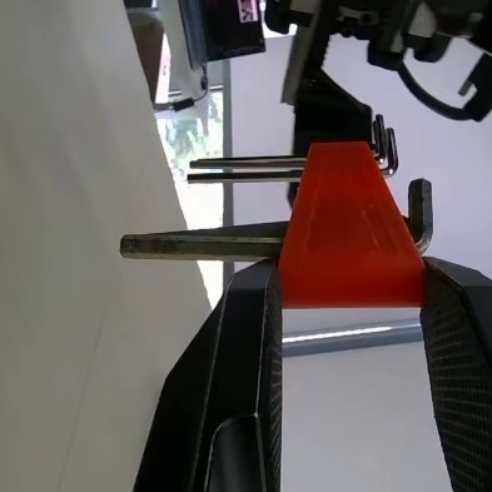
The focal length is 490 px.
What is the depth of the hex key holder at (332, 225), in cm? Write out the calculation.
Real span ≈ 2.5 cm
Endpoints: (289, 225), (407, 225)
Apparent span = 407 - 289 = 118 px
Distance from the camera = focal length · real span / apparent span = 490 · 2.5 / 118 = 10.4 cm
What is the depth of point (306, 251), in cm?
10.0
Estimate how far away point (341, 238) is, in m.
0.103
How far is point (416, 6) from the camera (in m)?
0.148
